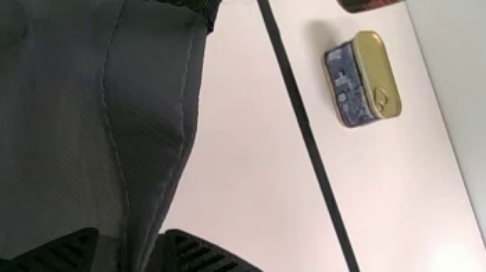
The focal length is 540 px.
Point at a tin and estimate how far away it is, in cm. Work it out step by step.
Position in the image: (356, 67)
Edge pixels: (350, 40), (373, 120)
Span in the image = sqrt((373 - 350)^2 + (120 - 40)^2) = 83 px
True span ≈ 9.0 cm
Distance = focal length * true span / span in the image = 540 * 9.0 / 83 = 58.6 cm
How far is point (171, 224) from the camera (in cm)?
45.4
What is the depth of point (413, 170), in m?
0.691
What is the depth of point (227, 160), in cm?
50.3
